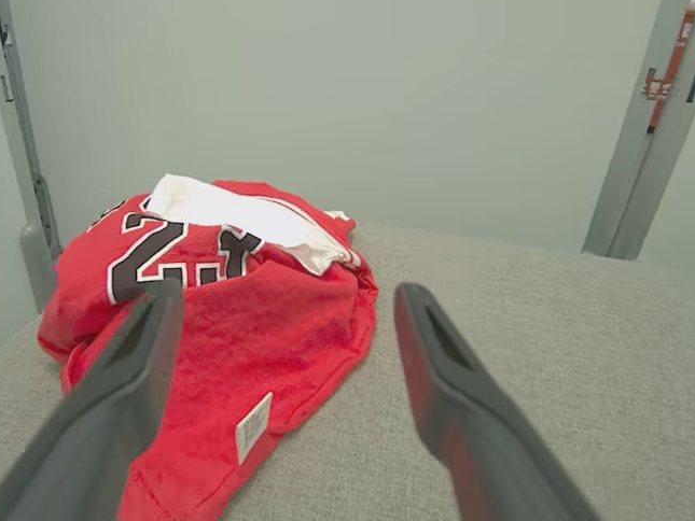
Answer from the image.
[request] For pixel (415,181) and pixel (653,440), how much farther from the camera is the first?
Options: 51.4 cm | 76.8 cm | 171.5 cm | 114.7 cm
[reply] 51.4 cm
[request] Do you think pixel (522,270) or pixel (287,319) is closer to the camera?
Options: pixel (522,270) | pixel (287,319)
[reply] pixel (287,319)
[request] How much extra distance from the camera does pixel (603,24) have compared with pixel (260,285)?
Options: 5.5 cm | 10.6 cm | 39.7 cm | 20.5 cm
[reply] 39.7 cm
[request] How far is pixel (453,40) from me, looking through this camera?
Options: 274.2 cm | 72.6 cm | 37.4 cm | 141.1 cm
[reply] 72.6 cm
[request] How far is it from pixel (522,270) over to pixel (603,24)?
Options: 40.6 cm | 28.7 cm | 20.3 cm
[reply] 40.6 cm
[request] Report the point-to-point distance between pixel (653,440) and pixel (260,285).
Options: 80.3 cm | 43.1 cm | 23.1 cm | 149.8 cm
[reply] 23.1 cm
